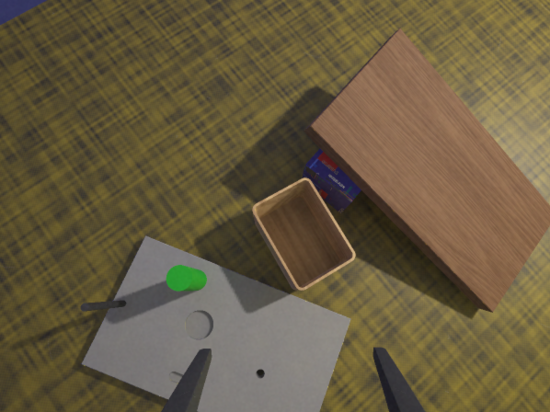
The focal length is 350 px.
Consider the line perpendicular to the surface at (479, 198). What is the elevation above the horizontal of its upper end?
74°
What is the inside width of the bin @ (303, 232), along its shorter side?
45 mm
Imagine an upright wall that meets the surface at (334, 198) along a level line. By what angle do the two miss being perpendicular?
90°
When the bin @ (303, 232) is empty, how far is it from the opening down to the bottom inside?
48 mm
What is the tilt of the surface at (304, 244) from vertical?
90°
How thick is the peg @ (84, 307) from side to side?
5 mm
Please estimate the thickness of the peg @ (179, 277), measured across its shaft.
16 mm
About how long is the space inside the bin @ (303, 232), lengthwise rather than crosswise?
66 mm
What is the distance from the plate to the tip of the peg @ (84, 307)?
57 mm
